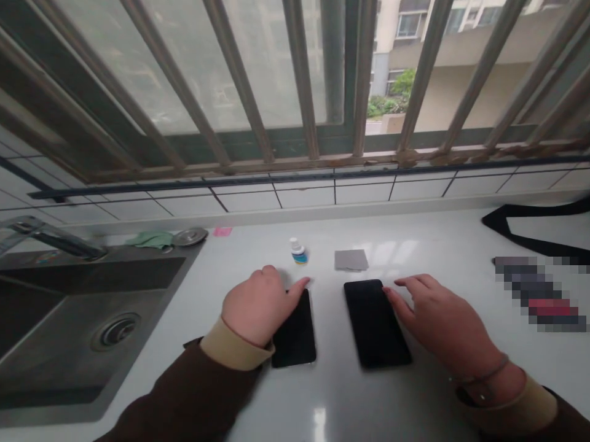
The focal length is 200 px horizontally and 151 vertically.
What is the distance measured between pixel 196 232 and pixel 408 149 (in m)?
0.597

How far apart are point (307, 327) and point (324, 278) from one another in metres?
0.117

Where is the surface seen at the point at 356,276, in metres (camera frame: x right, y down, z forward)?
(0.133, 0.156, 0.398)

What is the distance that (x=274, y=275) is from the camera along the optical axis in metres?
0.332

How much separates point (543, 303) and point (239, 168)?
68.3cm

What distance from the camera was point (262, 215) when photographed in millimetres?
575

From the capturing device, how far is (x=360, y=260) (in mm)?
430

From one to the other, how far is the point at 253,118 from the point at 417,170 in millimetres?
379

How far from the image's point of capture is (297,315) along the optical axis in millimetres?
337

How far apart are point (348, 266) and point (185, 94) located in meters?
0.523

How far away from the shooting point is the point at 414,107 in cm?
33.8

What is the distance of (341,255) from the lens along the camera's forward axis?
45.3cm

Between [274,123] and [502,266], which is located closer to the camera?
[502,266]

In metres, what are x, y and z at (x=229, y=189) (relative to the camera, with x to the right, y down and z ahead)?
(-0.152, -0.100, 0.515)

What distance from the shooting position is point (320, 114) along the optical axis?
485mm

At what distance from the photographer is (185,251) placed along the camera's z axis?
1.835 feet

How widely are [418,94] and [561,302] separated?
1.762 feet

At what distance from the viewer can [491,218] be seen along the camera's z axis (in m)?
0.441

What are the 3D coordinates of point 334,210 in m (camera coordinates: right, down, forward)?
(0.115, -0.038, 0.544)
